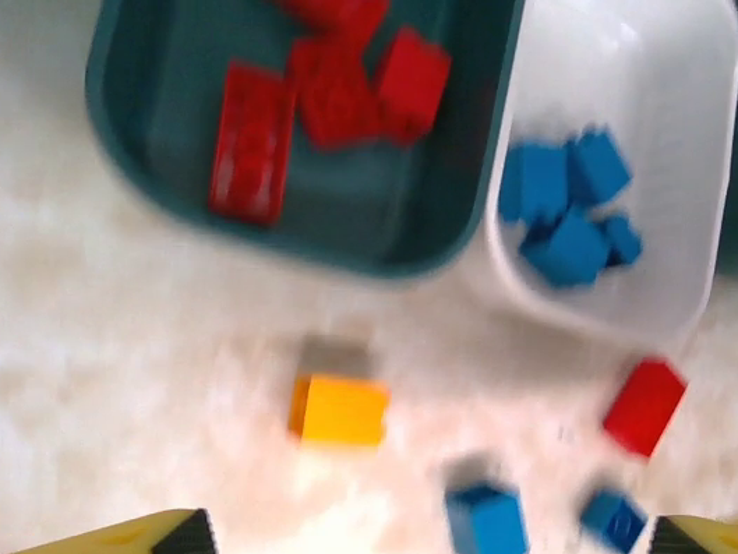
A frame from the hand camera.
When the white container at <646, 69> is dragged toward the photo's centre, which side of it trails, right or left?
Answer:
right
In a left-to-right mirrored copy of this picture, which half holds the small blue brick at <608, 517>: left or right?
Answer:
left
